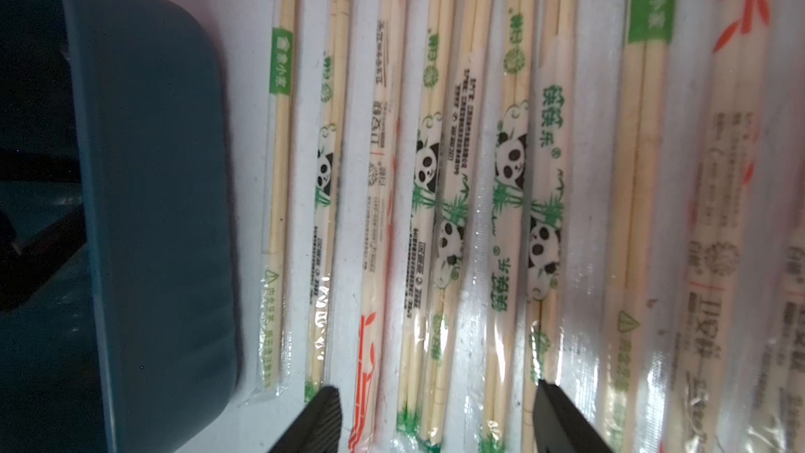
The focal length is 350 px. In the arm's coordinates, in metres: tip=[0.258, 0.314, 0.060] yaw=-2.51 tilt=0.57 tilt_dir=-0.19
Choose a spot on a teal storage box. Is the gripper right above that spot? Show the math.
Teal storage box: at (102, 371)
Where the gripper would land: (491, 341)
Gap right in the picture ≈ -0.133 m
Gap up in the picture ≈ -0.011 m
Picture right, in the arm's axes = (cos(yaw), sin(yaw)) = (cos(-2.51), sin(-2.51)) = (-0.807, -0.590)
Picture up, in the arm's axes = (-sin(yaw), cos(yaw)) = (0.590, -0.807)
Move = gap right · picture right + gap up · picture up = -0.133 · (-0.807, -0.590) + (-0.011) · (0.590, -0.807) = (0.101, 0.087) m
New position = tip + move = (0.258, 0.314) + (0.101, 0.087) = (0.359, 0.401) m
Distance to move = √(0.101² + 0.087²) = 0.133 m
Lined up (within 0.02 m)? 0.133 ≥ 0.02, so no
